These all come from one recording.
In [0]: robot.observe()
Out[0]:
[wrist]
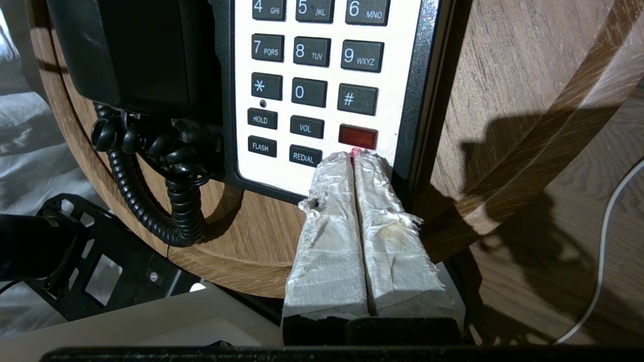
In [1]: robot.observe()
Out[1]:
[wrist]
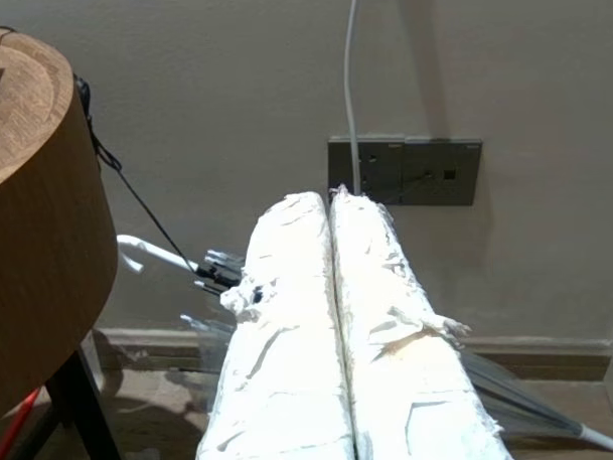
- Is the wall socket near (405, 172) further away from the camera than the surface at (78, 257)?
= Yes
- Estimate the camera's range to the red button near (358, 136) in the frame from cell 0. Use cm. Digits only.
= 13
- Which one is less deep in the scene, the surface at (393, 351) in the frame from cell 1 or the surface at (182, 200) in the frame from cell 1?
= surface at (393, 351) in the frame from cell 1
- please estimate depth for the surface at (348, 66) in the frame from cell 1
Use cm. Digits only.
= 70
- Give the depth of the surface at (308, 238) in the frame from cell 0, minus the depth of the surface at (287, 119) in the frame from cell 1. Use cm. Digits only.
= -66
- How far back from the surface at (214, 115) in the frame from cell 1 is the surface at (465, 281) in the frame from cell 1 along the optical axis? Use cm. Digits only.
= 15
